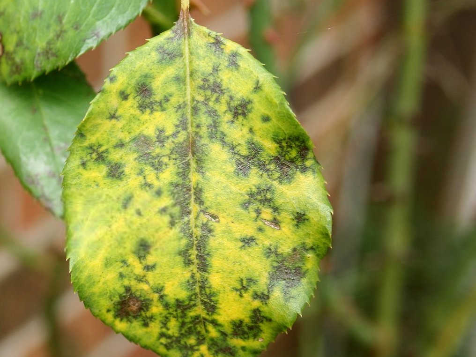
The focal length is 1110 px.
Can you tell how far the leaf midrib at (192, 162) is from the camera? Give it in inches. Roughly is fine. 7
